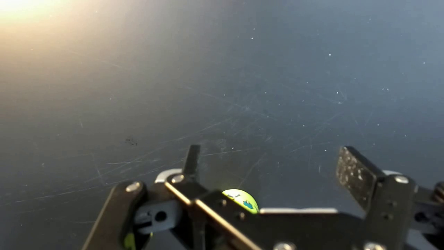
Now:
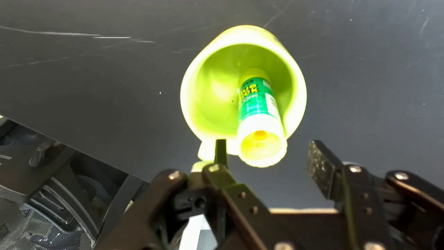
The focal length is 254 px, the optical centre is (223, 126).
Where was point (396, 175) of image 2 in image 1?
on the gripper
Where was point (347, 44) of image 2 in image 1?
[284, 186]
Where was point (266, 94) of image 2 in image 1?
hidden
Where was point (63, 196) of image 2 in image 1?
out of view
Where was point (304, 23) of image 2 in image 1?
[258, 181]
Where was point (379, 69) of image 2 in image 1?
[307, 194]
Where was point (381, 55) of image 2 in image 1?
[305, 187]
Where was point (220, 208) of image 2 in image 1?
on the gripper
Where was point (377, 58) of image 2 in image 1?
[303, 189]
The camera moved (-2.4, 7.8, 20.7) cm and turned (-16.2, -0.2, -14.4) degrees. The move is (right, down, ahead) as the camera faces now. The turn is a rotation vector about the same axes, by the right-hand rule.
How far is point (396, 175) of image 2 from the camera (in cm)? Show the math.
Match in image 1: it moves with the camera, so can't triangulate
Depth ≈ 11.8 cm
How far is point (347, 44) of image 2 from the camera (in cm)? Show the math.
Match in image 1: (284, 186)
Lens distortion: small
Corrected for the turn = (284, 186) rotated by (16.2, 0.2, 14.4) degrees = (275, 127)
Disparity in y = 127 - 44 = 83 px
Pixels from centre = 127 - 126 = 1 px
Depth = (focal length * move down - pixels from centre * move ahead) / disparity = (254 * 7.8 - 1 * 20.7) / 83 = (1981.2 - 20.7) / 83 = 1960.5 / 83 = 23.6 cm
